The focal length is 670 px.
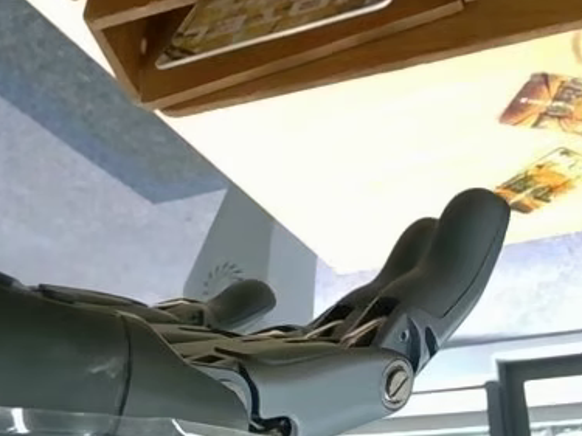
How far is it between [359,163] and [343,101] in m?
0.07

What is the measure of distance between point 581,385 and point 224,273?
10.013ft

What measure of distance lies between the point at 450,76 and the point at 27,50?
143.5cm

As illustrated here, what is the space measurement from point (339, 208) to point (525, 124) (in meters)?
0.16

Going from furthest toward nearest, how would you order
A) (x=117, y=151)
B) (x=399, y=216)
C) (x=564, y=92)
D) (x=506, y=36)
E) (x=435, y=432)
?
(x=435, y=432) → (x=117, y=151) → (x=399, y=216) → (x=564, y=92) → (x=506, y=36)

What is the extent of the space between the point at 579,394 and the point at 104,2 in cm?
411.1

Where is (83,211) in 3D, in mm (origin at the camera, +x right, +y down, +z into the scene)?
(-705, -25, 2349)

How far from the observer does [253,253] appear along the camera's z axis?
1409 millimetres

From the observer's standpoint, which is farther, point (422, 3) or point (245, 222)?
point (245, 222)

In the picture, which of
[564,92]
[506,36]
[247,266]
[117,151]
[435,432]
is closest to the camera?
[506,36]

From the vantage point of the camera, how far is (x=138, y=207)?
7.554 ft

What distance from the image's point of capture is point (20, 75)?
1.67 meters

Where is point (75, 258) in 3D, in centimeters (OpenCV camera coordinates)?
(-84.0, 15.3, 271.2)

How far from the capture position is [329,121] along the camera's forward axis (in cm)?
42.7

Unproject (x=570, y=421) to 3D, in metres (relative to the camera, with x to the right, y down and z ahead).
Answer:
(1.606, 1.165, 3.805)

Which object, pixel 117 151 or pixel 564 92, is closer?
pixel 564 92

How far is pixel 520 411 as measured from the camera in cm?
393.9

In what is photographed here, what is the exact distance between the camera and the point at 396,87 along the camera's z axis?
0.40 m

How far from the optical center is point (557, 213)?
0.52m

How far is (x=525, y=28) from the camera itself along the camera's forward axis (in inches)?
5.98

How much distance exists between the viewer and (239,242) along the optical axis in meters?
1.44

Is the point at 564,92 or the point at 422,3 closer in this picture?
the point at 422,3

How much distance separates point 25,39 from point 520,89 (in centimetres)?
142.1
